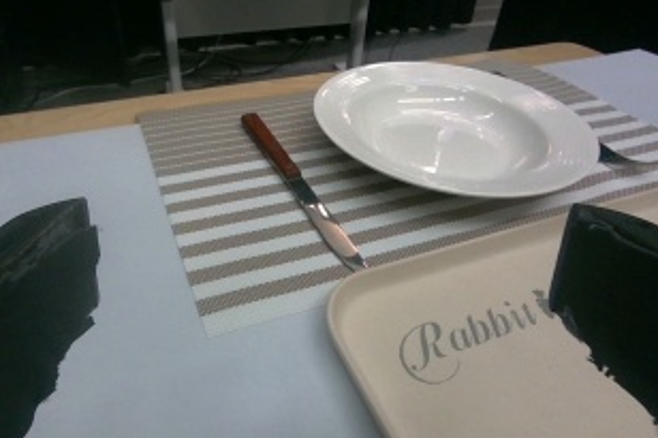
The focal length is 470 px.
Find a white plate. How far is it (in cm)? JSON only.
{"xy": [447, 127], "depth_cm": 40.4}
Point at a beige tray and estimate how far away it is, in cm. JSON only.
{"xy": [507, 396], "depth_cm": 21.3}
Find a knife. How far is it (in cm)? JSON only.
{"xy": [332, 231], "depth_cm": 30.0}
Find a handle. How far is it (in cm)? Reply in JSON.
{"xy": [259, 131], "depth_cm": 38.6}
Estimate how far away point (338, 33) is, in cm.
239.6
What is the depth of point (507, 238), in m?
0.29
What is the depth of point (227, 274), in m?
0.27
